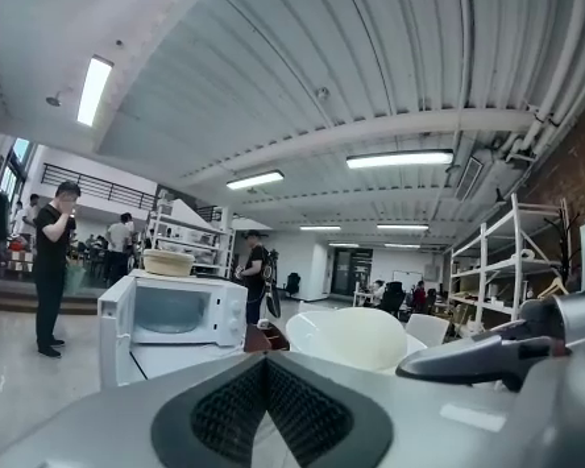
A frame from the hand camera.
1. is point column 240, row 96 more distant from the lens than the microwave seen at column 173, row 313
Yes.
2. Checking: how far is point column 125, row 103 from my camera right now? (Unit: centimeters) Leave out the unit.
168.7
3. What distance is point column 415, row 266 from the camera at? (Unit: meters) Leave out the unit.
5.276
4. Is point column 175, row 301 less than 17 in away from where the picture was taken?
No.
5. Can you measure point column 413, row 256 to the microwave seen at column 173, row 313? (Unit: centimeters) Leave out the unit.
612.8
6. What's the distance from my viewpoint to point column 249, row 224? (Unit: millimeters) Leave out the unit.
5524
